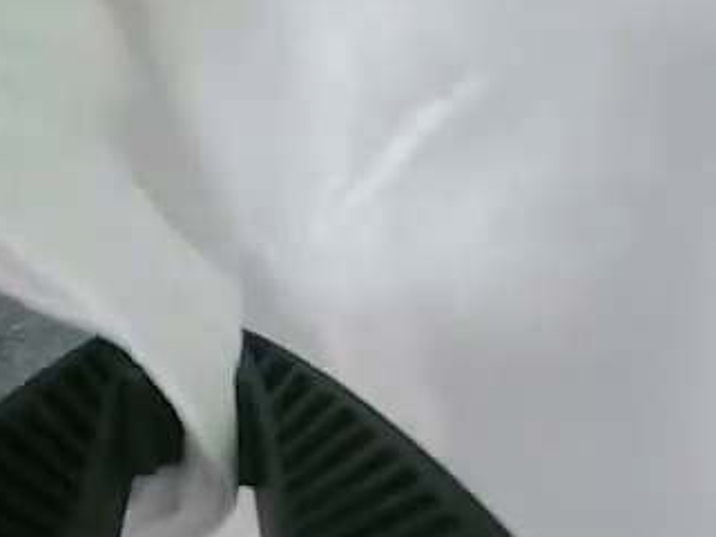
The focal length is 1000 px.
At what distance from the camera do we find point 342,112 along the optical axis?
134 millimetres

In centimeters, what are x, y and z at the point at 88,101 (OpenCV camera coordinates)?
(-3.5, -2.1, 12.6)

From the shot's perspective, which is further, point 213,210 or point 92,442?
point 213,210

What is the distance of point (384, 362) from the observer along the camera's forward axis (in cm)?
15.2

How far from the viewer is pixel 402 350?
152mm

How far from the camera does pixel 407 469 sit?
0.104 meters

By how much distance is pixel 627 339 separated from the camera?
164 mm

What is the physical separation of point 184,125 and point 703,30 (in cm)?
7.3

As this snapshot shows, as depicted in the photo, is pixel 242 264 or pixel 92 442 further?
pixel 242 264

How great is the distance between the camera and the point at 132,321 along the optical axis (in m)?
0.126

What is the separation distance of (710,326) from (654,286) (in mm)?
12

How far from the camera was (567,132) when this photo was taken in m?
0.145

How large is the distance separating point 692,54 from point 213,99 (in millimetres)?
68

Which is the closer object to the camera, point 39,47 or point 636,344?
point 39,47

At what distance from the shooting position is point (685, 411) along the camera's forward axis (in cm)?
17.1

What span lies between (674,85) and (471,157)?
0.103 feet

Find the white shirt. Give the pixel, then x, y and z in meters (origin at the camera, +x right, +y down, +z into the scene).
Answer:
(529,83), at (0.024, -0.025, 0.139)

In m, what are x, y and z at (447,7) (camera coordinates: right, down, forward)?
(0.012, -0.034, 0.131)
